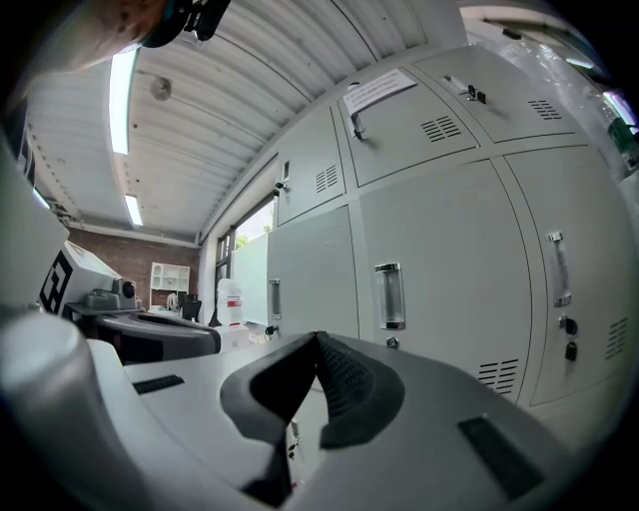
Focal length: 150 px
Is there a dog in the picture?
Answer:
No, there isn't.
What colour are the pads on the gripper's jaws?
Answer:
Black
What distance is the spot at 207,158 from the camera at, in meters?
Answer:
Roughly 1.53 m.
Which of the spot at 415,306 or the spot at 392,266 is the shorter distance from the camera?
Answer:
The spot at 415,306.
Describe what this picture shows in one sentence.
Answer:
A fisheye view past a gripper with dark-padded jaws shows a bank of pale metal lockers on the right and a room with strip lights and a brick wall beyond.
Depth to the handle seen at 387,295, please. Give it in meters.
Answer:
Roughly 0.24 m.
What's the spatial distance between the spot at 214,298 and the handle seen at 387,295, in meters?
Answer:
Roughly 3.85 m.
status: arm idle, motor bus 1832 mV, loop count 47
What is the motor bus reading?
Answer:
1832 mV
